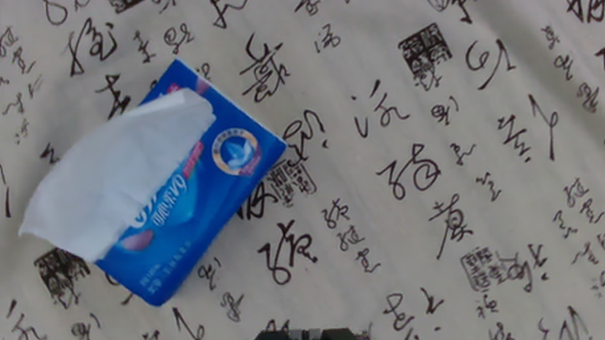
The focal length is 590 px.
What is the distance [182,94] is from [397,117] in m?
0.170

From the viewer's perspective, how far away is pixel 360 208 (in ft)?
1.407

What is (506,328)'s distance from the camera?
0.429 m

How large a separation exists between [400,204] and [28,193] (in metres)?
0.260

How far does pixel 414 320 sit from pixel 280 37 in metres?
0.226

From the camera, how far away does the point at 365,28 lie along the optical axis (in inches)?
17.06

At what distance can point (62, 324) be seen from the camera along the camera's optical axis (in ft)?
1.373

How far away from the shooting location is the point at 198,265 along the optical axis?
0.425 metres

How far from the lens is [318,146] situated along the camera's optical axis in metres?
0.429

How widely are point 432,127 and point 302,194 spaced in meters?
0.107

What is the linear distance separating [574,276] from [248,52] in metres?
0.288

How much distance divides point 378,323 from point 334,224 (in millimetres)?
78

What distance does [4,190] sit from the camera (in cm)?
41.5

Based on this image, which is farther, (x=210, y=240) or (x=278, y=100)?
(x=278, y=100)

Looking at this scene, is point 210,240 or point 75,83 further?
point 75,83

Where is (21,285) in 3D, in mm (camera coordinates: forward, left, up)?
(418, 197, -81)

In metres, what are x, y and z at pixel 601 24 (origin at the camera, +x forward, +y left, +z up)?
(0.437, -0.219, 0.106)

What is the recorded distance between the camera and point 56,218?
0.357 m

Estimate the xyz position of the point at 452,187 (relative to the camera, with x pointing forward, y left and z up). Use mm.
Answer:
(431, -109, -13)

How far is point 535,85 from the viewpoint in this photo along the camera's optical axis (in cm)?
43.6
